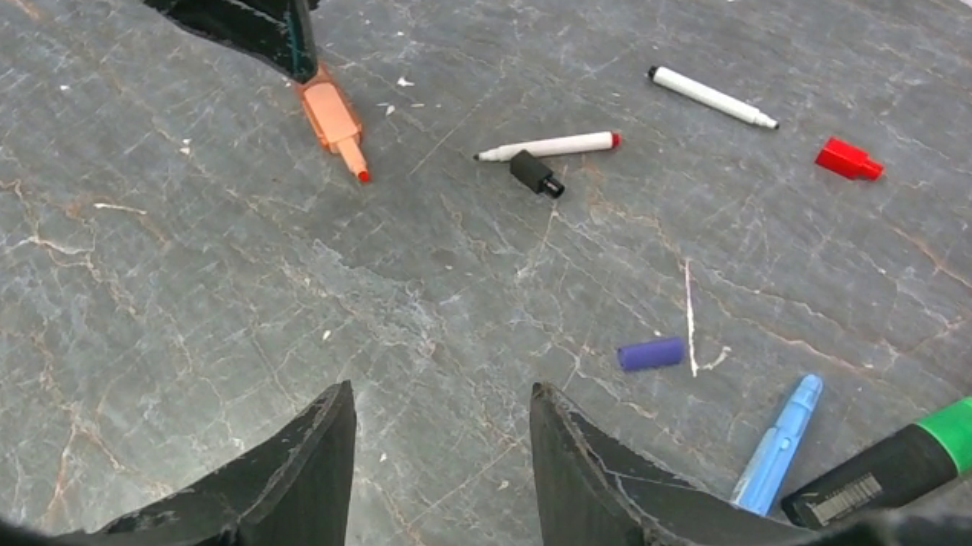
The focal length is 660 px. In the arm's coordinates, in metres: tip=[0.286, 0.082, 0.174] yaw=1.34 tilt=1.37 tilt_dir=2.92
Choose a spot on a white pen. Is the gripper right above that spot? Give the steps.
White pen: at (550, 146)
Going straight down, the gripper lands at: (450, 532)
Error right in the picture ≈ 0.057 m
Error up in the picture ≈ 0.217 m
Picture right, in the arm's axes = (cos(yaw), sin(yaw)) = (cos(1.34), sin(1.34)) = (0.229, 0.973)
Picture up, in the arm's axes = (-sin(yaw), cos(yaw)) = (-0.973, 0.229)
Move = error right × picture right + error up × picture up = 0.057 × (0.229, 0.973) + 0.217 × (-0.973, 0.229) = (-0.198, 0.105) m
New position = tip + move = (0.286, 0.082) + (-0.198, 0.105) = (0.088, 0.187) m
Length of the move = √((-0.198)² + 0.105²) = 0.224 m
Lined up (within 0.02 m)? 0.224 ≥ 0.02, so no
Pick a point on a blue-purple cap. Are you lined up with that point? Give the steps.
Blue-purple cap: at (651, 354)
Going straight down, the gripper lands at: (450, 532)
Error right in the picture ≈ 0.097 m
Error up in the picture ≈ 0.084 m
Picture right, in the arm's axes = (cos(yaw), sin(yaw)) = (cos(1.34), sin(1.34)) = (0.229, 0.973)
Picture up, in the arm's axes = (-sin(yaw), cos(yaw)) = (-0.973, 0.229)
Move = error right × picture right + error up × picture up = 0.097 × (0.229, 0.973) + 0.084 × (-0.973, 0.229) = (-0.060, 0.114) m
New position = tip + move = (0.286, 0.082) + (-0.060, 0.114) = (0.226, 0.196) m
Length of the move = √((-0.060)² + 0.114²) = 0.129 m
Lined up (within 0.02 m)? 0.129 ≥ 0.02, so no
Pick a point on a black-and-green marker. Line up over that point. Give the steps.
Black-and-green marker: at (903, 467)
Going straight down, the gripper lands at: (450, 532)
Error right in the picture ≈ 0.199 m
Error up in the picture ≈ 0.024 m
Picture right, in the arm's axes = (cos(yaw), sin(yaw)) = (cos(1.34), sin(1.34)) = (0.229, 0.973)
Picture up, in the arm's axes = (-sin(yaw), cos(yaw)) = (-0.973, 0.229)
Move = error right × picture right + error up × picture up = 0.199 × (0.229, 0.973) + 0.024 × (-0.973, 0.229) = (0.022, 0.199) m
New position = tip + move = (0.286, 0.082) + (0.022, 0.199) = (0.308, 0.281) m
Length of the move = √(0.022² + 0.199²) = 0.200 m
Lined up before moving (within 0.02 m)? 0.200 ≥ 0.02, so no
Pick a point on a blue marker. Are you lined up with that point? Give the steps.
Blue marker: at (778, 442)
Going straight down, the gripper lands at: (450, 532)
Error right in the picture ≈ 0.144 m
Error up in the picture ≈ 0.034 m
Picture right, in the arm's axes = (cos(yaw), sin(yaw)) = (cos(1.34), sin(1.34)) = (0.229, 0.973)
Picture up, in the arm's axes = (-sin(yaw), cos(yaw)) = (-0.973, 0.229)
Move = error right × picture right + error up × picture up = 0.144 × (0.229, 0.973) + 0.034 × (-0.973, 0.229) = (0.000, 0.148) m
New position = tip + move = (0.286, 0.082) + (0.000, 0.148) = (0.286, 0.230) m
Length of the move = √(0.000² + 0.148²) = 0.148 m
Lined up (within 0.02 m)? 0.148 ≥ 0.02, so no
